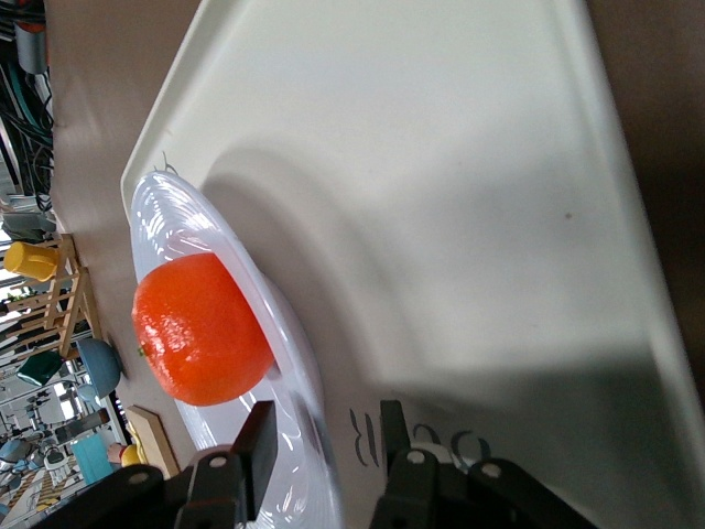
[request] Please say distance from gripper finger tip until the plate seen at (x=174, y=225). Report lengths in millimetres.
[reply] 125 millimetres
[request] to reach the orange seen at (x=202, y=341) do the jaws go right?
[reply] no
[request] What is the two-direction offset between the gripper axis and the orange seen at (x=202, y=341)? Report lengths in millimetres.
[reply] left by 54 millimetres and up by 26 millimetres
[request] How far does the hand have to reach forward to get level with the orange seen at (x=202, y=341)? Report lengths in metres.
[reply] 0.021 metres
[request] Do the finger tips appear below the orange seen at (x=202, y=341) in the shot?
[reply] yes
